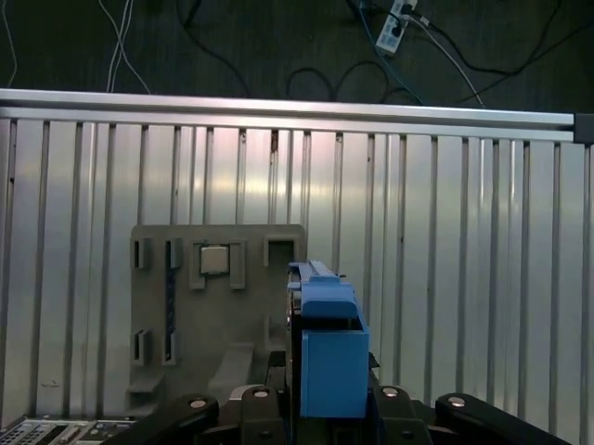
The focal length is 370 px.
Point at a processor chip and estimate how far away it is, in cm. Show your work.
Pixel: (213, 260)
Edge pixels: (200, 260), (228, 260)
Apparent span = 228 - 200 = 28 px
Real span: about 3.2 cm
Depth = focal length * real span / apparent span = 370 * 3.2 / 28 = 42.3 cm
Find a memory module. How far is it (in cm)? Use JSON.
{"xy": [171, 298], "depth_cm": 43.0}
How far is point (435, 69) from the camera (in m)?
1.332
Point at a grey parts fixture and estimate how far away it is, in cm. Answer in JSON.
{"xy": [231, 314], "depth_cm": 44.0}
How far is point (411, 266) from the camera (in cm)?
45.6
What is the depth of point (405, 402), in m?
0.105
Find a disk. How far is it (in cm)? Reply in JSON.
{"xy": [329, 358], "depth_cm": 11.2}
